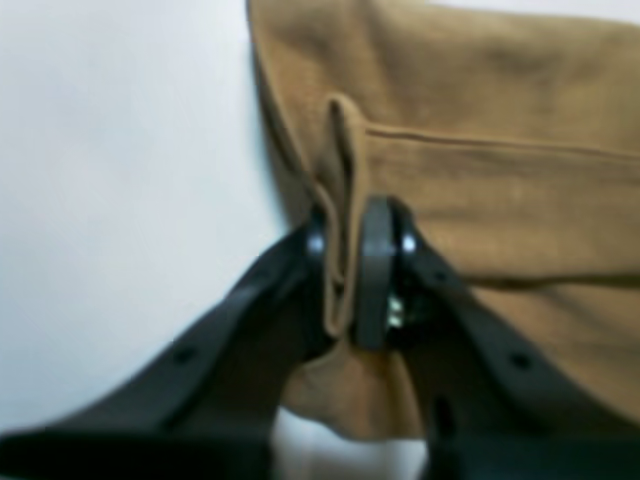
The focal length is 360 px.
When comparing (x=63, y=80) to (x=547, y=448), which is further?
(x=63, y=80)

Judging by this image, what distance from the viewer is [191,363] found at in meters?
0.064

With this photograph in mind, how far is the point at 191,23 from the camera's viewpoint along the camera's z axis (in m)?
0.116

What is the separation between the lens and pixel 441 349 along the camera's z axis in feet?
0.251

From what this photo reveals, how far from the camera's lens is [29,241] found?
0.414ft

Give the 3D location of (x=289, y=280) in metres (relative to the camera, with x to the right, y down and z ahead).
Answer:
(-0.007, 0.010, 0.088)

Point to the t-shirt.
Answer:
[550,199]

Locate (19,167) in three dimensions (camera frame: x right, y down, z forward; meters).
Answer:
(-0.095, -0.023, 0.123)

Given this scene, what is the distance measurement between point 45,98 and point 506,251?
0.157m

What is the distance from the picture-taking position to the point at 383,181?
12.0 centimetres

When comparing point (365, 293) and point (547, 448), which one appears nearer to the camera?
point (547, 448)

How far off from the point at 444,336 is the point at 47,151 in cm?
13.1

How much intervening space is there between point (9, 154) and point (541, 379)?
158mm

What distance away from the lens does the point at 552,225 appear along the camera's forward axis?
12.0cm

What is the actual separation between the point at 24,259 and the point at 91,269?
21 millimetres

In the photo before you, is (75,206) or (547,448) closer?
(547,448)

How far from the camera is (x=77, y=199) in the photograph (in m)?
0.124

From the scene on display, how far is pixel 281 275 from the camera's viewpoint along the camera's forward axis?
8.9cm
